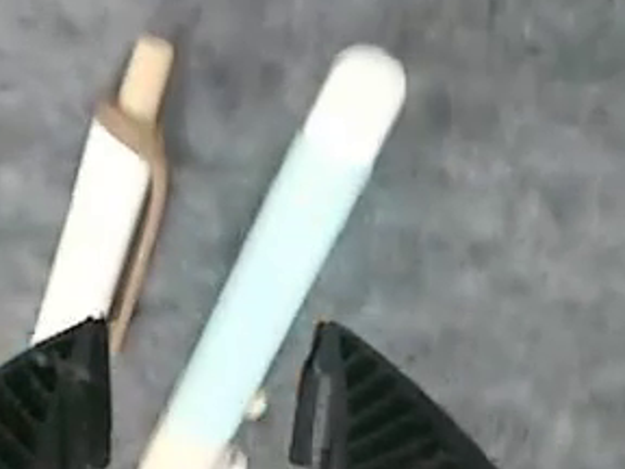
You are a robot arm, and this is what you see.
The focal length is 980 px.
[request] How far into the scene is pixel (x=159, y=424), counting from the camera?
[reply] 171 millimeters
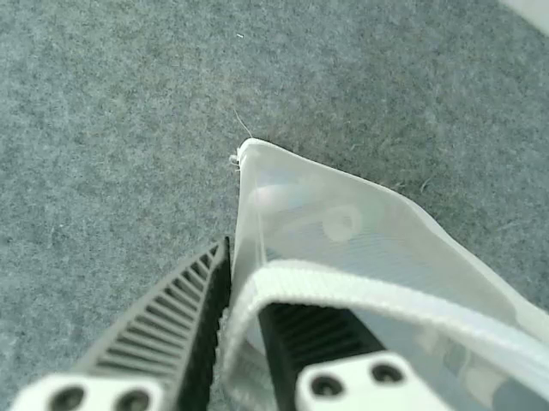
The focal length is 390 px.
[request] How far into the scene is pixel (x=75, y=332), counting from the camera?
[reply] 259 millimeters
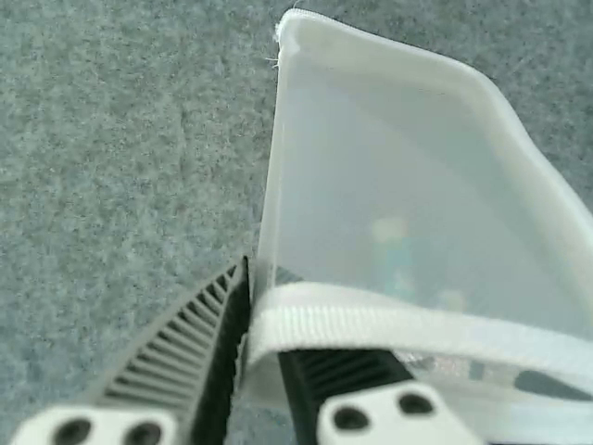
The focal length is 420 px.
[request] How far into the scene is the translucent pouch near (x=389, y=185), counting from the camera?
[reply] 191 millimeters
